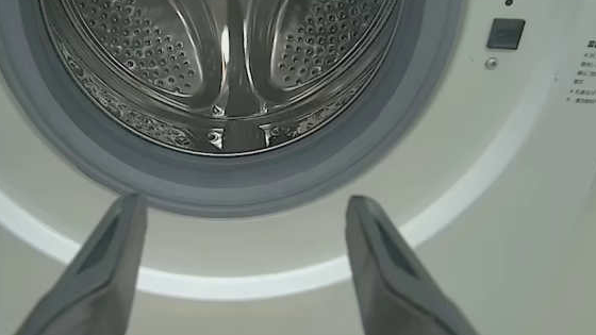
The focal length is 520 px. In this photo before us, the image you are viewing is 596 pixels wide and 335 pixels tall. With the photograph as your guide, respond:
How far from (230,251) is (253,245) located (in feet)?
0.069

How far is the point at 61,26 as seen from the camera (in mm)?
361

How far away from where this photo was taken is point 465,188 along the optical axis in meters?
0.421

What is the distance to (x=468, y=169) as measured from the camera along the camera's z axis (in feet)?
1.368

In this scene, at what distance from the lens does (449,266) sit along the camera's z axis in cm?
45.3

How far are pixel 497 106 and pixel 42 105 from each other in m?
0.327

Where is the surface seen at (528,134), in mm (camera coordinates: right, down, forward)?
(162, -24, 391)

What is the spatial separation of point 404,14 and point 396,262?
0.302 meters

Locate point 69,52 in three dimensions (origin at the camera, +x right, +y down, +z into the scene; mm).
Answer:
(-168, -84, 370)

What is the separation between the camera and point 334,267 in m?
0.459

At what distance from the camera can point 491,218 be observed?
1.407 ft

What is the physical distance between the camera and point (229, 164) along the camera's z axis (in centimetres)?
43.4

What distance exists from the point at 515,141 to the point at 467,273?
12.5 cm

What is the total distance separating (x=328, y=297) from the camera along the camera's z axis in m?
0.462

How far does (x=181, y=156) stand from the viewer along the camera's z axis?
0.424m

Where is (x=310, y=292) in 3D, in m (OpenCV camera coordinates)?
(0.009, 0.106, 0.458)

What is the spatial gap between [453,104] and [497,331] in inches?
9.08

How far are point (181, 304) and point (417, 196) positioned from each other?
0.218m
